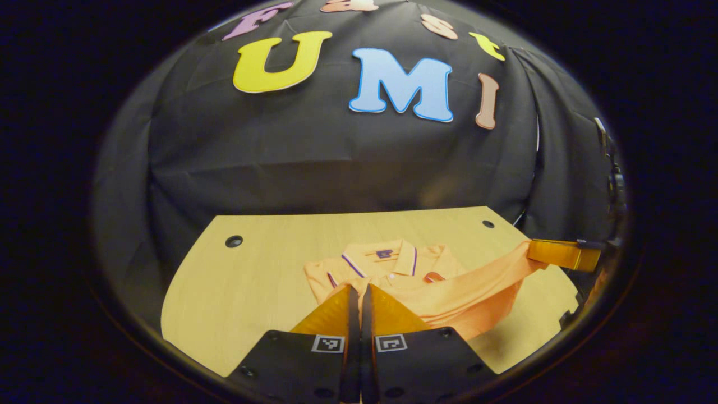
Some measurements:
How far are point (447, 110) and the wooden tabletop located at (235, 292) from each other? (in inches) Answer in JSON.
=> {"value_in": 33.4}
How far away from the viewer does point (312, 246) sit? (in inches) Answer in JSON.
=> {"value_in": 17.8}
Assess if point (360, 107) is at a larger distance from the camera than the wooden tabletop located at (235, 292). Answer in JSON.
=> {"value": true}
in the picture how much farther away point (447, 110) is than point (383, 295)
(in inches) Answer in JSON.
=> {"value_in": 14.4}
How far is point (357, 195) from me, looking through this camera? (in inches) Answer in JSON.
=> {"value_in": 24.1}
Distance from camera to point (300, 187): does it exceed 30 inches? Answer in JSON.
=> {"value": false}
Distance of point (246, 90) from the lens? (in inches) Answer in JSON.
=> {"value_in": 14.7}
